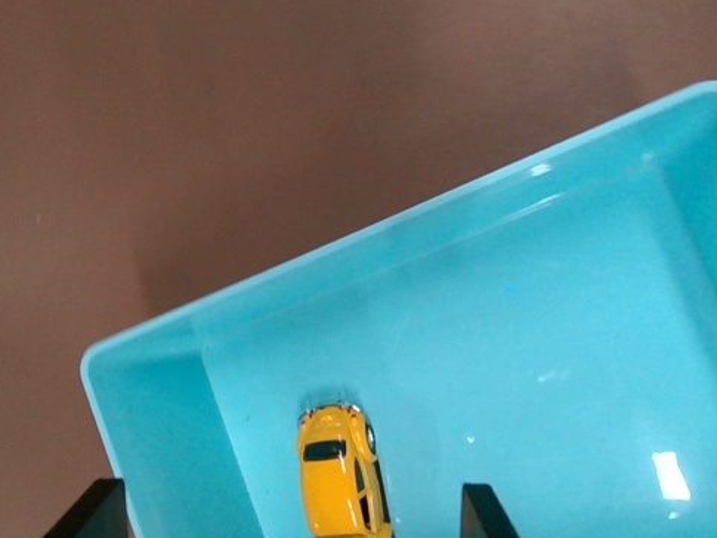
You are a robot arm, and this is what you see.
Query: In this photo, does pixel column 76, row 356 lie less than 0.3 m from the point the shot was taken from? True or false?
Result: False.
Query: Out of pixel column 141, row 73 and pixel column 624, row 129, which is closer in?
Result: Pixel column 624, row 129.
Query: What's the depth of pixel column 17, row 296 in this frame?
Result: 0.421 m.
